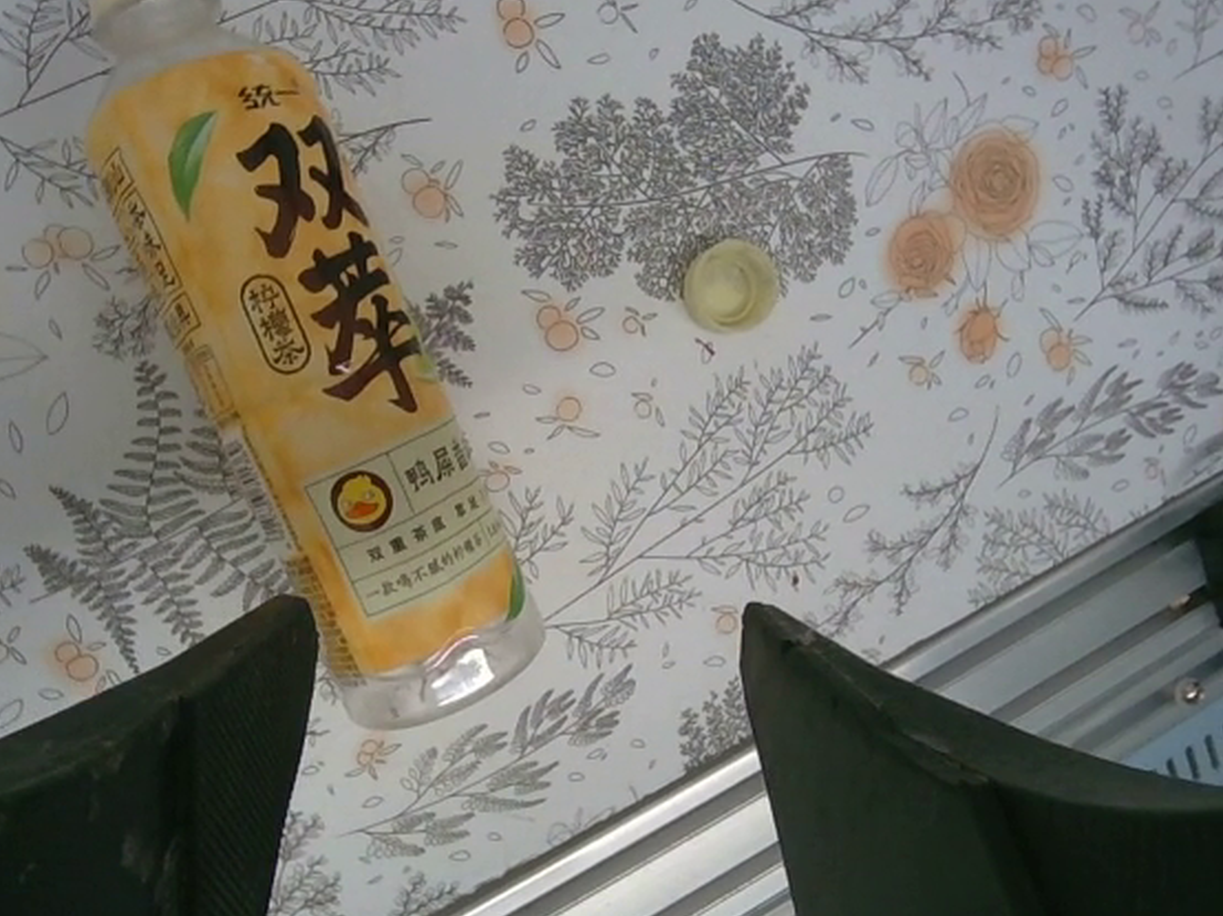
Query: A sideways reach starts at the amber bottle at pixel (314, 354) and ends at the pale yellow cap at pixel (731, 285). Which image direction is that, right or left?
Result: right
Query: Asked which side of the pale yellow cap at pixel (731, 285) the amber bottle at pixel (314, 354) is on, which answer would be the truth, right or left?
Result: left
